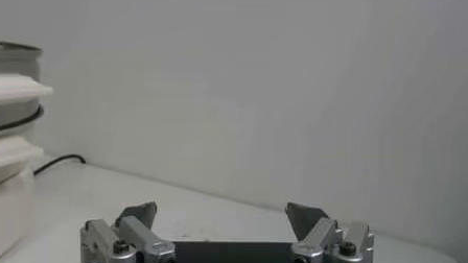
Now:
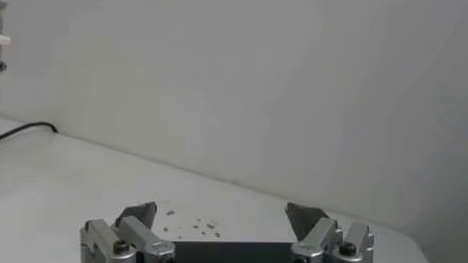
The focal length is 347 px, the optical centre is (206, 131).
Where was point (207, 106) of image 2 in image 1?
[232, 132]
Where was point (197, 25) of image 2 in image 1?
[219, 53]
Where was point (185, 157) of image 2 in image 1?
[212, 182]
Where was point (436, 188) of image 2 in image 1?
out of view
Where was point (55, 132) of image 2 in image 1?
[83, 162]
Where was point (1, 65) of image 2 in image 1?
[39, 109]
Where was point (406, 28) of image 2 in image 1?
[428, 46]
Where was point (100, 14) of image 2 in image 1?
[123, 47]
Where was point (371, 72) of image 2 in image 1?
[395, 90]
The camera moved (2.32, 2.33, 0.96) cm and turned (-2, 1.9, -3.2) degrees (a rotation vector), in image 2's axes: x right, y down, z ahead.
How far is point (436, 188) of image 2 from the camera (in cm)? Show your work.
Match in image 1: out of view, so can't triangulate
Depth ≈ 50.2 cm
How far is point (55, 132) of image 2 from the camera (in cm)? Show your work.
Match in image 1: (83, 162)
Lens distortion: small
Without the rotation = (83, 162) rotated by (2, -1.9, 3.2) degrees = (69, 143)
Disparity in x = 69 - 55 = 14 px
Pixels from centre = 69 - 206 = -137 px
Depth = (focal length × move right - pixels from centre × move ahead) / disparity = (347 × 2.32 - (-137) × 0.96) / 14 = (805.04 - (-131.52)) / 14 = 936.56 / 14 = 66.9 cm
